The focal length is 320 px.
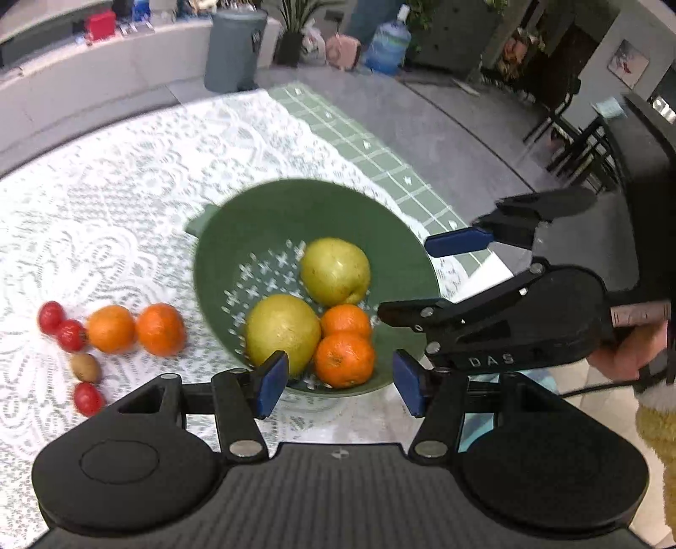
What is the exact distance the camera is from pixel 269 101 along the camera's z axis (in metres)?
0.50

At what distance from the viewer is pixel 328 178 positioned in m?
0.42

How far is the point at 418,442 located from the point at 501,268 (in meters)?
0.45

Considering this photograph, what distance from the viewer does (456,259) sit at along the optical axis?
0.42 meters

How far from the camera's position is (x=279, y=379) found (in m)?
0.12

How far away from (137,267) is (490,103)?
11.384 ft

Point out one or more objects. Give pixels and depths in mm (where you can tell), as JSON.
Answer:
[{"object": "lace cloth", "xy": [106, 203]}, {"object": "green bowl", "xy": [271, 211], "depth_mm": 286}, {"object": "green colander", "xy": [380, 237], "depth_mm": 307}]

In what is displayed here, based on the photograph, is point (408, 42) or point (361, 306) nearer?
point (361, 306)

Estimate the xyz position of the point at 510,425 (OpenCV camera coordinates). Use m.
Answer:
(0.041, 0.034, 0.062)

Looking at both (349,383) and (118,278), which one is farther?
(118,278)

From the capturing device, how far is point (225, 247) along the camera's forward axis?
26.0 centimetres

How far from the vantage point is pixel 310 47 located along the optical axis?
1548 mm

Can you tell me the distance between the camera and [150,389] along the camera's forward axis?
0.261 feet

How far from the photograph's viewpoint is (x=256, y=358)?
0.22m

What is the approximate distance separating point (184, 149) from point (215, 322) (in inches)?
11.57

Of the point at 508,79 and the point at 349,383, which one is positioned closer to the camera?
the point at 349,383

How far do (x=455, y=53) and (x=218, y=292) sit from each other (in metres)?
3.26

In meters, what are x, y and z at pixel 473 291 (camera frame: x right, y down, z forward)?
(0.178, 0.012, 0.394)
